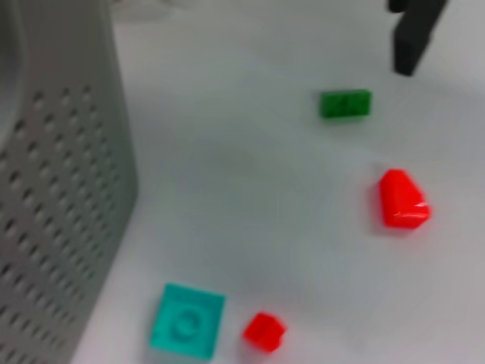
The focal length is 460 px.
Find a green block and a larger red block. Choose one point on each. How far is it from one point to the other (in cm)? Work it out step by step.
Green block: at (345, 104), depth ≈ 30.2 cm
Larger red block: at (402, 199), depth ≈ 26.5 cm
Offset in the image plane ≈ 6.5 cm
Depth offset = 30.2 − 26.5 = 3.7 cm
Total distance = √(offset in the image plane² + depth offset²) = √(6.5² + 3.7²) = 7.5 cm
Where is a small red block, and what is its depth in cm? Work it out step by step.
Location: (264, 331)
Edges: (250, 322), (281, 344)
Apparent size = √((281 − 250)² + (344 − 322)²) = 38 px
Physical size ≈ 1.9 cm
Depth = focal length × physical size ÷ apparent size = 460 × 1.9 ÷ 38 = 23.0 cm
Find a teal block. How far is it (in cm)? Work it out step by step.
Location: (187, 321)
Edges: (154, 316), (218, 330)
Apparent size = √((218 − 154)² + (330 − 316)²) = 66 px
Physical size ≈ 3.3 cm
Depth = focal length × physical size ÷ apparent size = 460 × 3.3 ÷ 66 = 23.0 cm
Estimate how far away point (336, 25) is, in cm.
34.8
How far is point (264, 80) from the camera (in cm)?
31.7
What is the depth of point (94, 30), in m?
0.149
